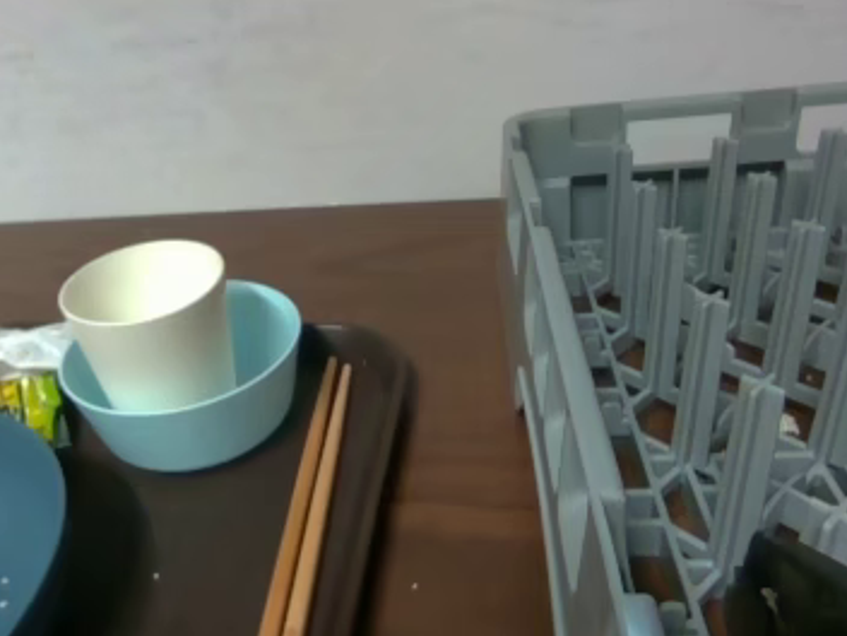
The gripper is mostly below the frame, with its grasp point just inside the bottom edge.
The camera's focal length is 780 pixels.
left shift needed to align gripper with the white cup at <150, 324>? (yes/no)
yes
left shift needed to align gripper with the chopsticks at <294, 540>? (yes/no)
yes
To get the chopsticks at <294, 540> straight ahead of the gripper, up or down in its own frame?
You'd move down.
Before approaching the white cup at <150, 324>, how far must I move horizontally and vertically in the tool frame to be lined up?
It's 8 cm to the left and 7 cm down in the gripper's frame.
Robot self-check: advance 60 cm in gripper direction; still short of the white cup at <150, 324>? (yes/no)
no
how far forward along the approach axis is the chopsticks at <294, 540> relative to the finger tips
Looks like 18 cm.
